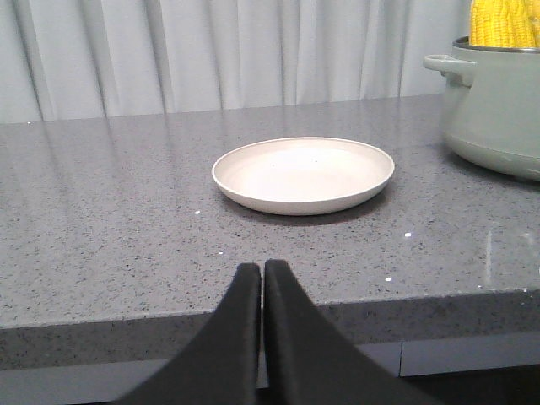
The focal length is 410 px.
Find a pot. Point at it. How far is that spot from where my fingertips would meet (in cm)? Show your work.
Where the fingertips would meet: at (260, 289), depth ≈ 12.0 cm
Pot: at (490, 121), depth ≈ 42.1 cm
Ahead = object depth − fingertip depth = 42.1 − 12.0 = 30.1 cm
Right of the fingertips ≈ 23.3 cm
Down from the fingertips ≈ -9.5 cm
Total distance = √(ahead² + right² + down²) = √(30.1² + 23.3² + (-9.5)²) = 39.2 cm
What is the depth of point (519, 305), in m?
0.29
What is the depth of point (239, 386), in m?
0.06
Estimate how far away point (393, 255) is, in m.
0.33
